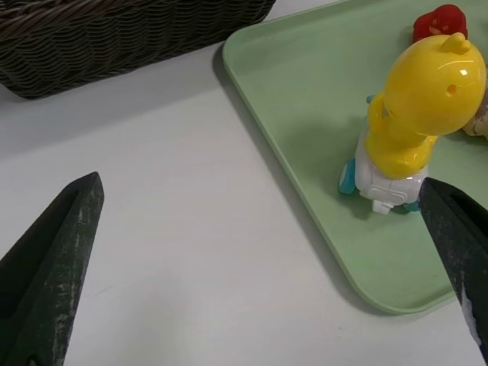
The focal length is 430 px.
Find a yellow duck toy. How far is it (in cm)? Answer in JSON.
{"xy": [428, 101], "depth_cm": 21.9}
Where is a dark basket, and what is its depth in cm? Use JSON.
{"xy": [58, 23], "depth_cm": 25.5}
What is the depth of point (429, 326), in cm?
26.7
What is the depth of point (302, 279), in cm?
27.9
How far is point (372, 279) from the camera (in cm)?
27.8
